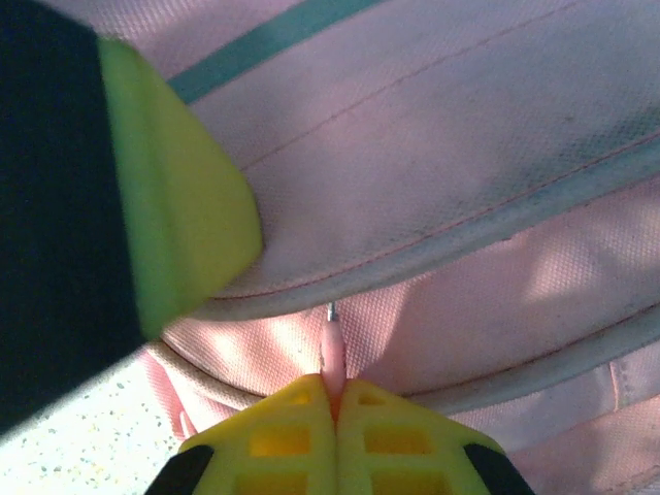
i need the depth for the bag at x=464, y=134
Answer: 78 mm
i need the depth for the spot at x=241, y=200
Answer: 74 mm
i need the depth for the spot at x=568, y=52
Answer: 78 mm
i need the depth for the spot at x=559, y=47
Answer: 79 mm
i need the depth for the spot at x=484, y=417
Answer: 107 mm
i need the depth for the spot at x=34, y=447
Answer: 211 mm
